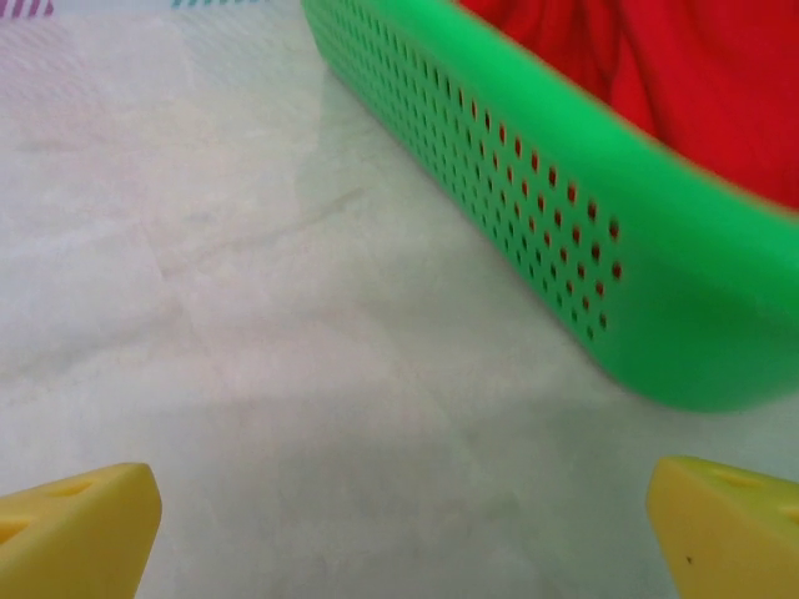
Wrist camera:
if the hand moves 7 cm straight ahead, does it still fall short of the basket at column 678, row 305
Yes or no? No.
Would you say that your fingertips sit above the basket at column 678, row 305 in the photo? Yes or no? No.
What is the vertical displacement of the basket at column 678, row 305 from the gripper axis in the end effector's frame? 2.4 cm up.
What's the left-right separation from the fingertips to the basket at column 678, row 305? 6.1 cm to the right.
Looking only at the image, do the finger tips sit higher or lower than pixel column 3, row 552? Higher.
